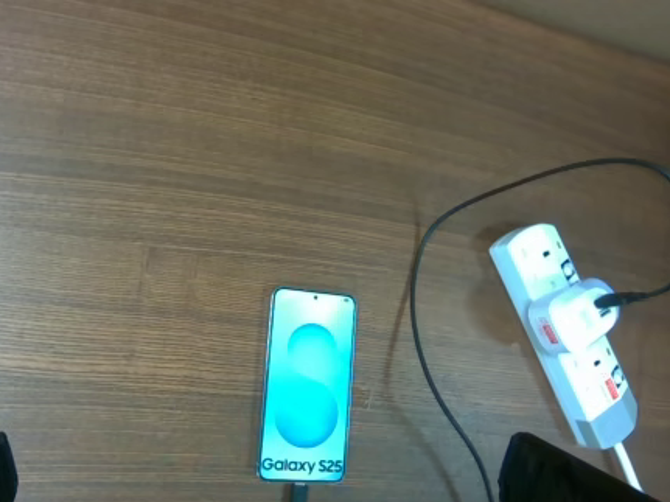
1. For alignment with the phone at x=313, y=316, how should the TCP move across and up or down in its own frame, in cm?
3.9 cm right and 12.8 cm down.
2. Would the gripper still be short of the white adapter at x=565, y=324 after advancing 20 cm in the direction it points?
Yes.
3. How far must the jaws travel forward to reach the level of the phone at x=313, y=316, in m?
0.275 m.
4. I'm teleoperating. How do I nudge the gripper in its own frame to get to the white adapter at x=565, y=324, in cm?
24.4 cm right, 13.8 cm down and 27.9 cm forward.
